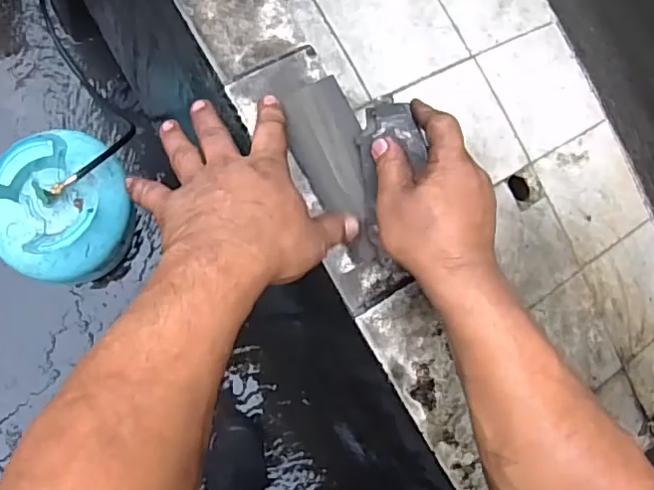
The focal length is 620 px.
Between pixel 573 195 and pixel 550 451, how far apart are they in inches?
29.59

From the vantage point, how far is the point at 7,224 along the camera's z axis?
32.16 inches

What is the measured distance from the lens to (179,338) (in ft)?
0.961

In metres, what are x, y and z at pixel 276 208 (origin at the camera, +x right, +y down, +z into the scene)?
(-0.030, -0.022, 0.368)

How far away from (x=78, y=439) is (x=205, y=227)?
14.6cm

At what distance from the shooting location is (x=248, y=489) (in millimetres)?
1124

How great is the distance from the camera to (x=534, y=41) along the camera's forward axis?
984 millimetres

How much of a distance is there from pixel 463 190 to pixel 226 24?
0.718 feet

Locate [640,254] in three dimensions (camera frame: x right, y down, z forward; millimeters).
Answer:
(571, 3, 1019)

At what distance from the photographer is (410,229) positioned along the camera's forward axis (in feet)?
1.304

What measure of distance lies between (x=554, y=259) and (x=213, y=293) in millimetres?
787

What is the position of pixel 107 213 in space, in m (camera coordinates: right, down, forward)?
(-0.322, -0.051, 0.863)

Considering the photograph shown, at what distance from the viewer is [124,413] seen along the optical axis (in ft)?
0.841

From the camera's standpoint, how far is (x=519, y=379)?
1.172 feet

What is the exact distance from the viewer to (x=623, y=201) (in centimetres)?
101.7

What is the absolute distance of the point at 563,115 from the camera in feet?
3.281
